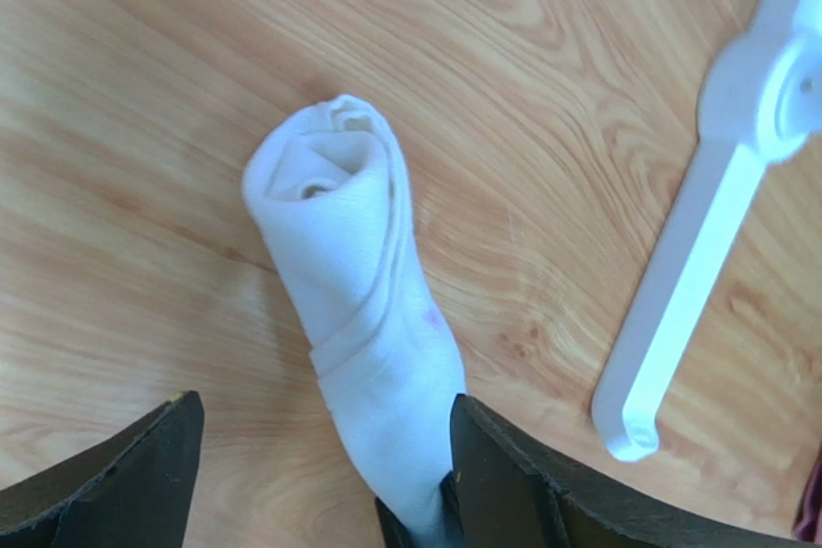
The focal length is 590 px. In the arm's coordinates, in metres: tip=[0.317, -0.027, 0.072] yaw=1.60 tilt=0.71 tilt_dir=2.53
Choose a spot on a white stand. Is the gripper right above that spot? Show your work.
White stand: at (777, 96)
Spot straight below the gripper: (238, 327)
Offset right in the image ≈ 0.241 m
Offset up in the image ≈ 0.084 m
Image right, in the arm's axes = (cos(yaw), sin(yaw)) = (cos(1.60), sin(1.60)) = (-0.029, 1.000)
Image up, in the arm's axes = (-sin(yaw), cos(yaw)) = (-1.000, -0.029)
Move = offset right * image right + offset up * image up = 0.241 * (-0.029, 1.000) + 0.084 * (-1.000, -0.029) = (-0.091, 0.239) m
Goal = tip + move = (0.317, -0.027) + (-0.091, 0.239) = (0.226, 0.212) m
Distance to move = sqrt((-0.091)^2 + 0.239^2) = 0.256 m
Lined up (within 0.02 m)? 0.256 >= 0.02, so no
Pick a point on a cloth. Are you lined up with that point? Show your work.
Cloth: at (398, 435)
Spot straight below the gripper: (238, 327)
Offset right in the image ≈ 0.043 m
Offset up in the image ≈ -0.033 m
Image right, in the arm's axes = (cos(yaw), sin(yaw)) = (cos(1.60), sin(1.60)) = (-0.029, 1.000)
Image up, in the arm's axes = (-sin(yaw), cos(yaw)) = (-1.000, -0.029)
Move = offset right * image right + offset up * image up = 0.043 * (-0.029, 1.000) + (-0.033) * (-1.000, -0.029) = (0.032, 0.044) m
Goal = tip + move = (0.317, -0.027) + (0.032, 0.044) = (0.349, 0.017) m
Distance to move = sqrt(0.032^2 + 0.044^2) = 0.054 m
Lined up (within 0.02 m)? 0.054 >= 0.02, so no
